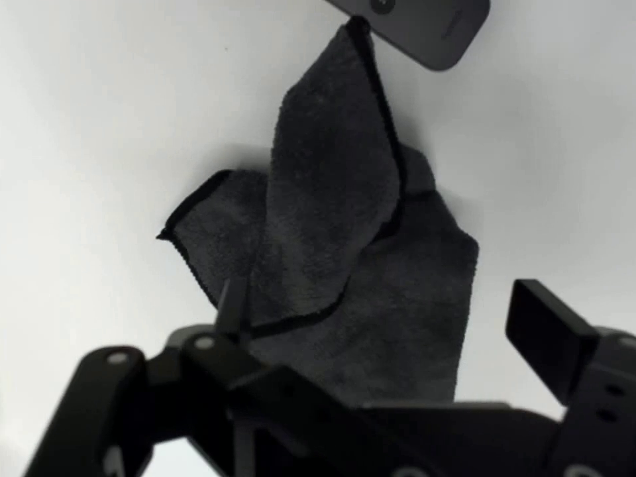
> What's the additional depth of the surface at column 413, row 277 compared with the surface at column 460, row 451? A rough figure will do. Tell me briefly.
16 cm more distance.
> Tell me the distance from the viewpoint to the surface at column 43, row 53. A rough figure will do. Tell me briefly.
About 24 cm.
> How distant is the surface at column 576, row 57 from the surface at column 527, row 370? A rough figure will do. Tell me briefly.
About 18 cm, straight-line.
> Distance from camera to the surface at column 546, row 355: does it exceed 9 cm? Write 1 for yes and 0 for no.
1
